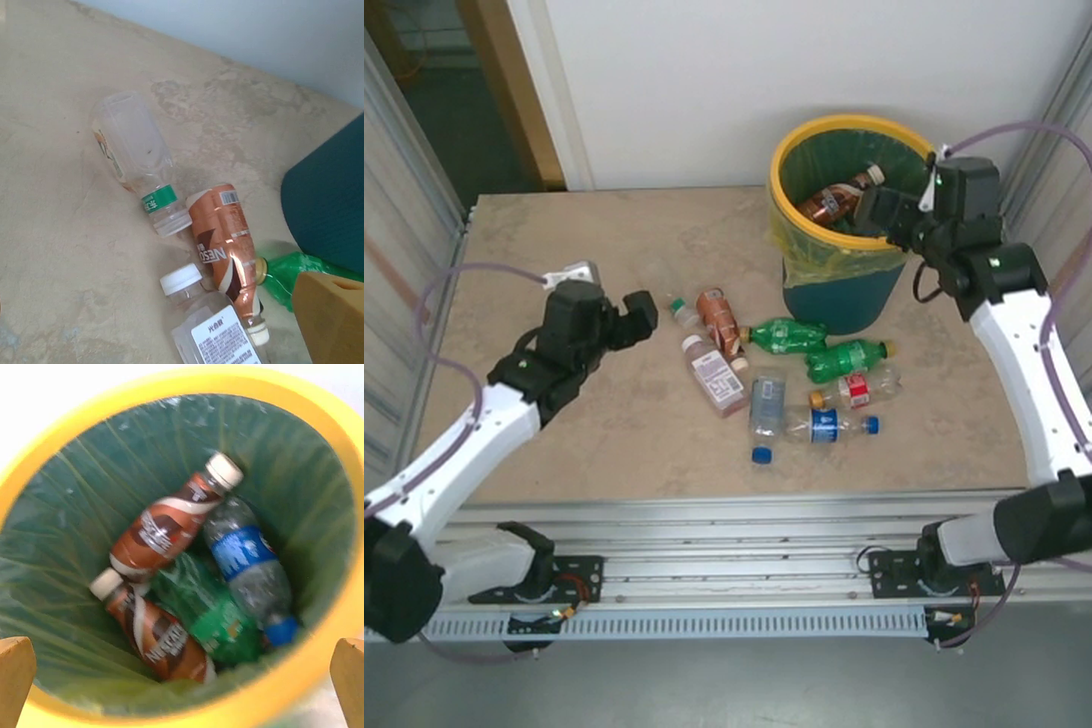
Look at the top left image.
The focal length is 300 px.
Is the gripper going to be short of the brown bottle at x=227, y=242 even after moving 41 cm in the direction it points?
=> No.
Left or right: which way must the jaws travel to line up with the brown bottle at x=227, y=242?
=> Right.
